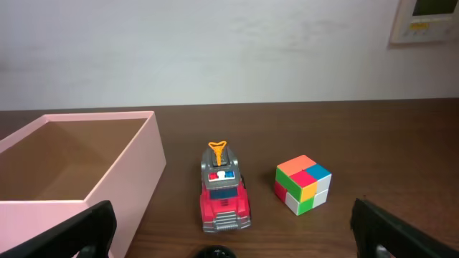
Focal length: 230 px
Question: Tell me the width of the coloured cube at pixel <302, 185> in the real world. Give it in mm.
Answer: 73 millimetres

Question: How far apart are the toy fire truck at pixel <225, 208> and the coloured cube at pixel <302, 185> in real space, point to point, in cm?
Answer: 9.6 centimetres

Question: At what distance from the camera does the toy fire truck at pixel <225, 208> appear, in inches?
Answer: 10.2 inches

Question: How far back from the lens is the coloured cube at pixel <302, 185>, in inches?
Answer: 10.9 inches

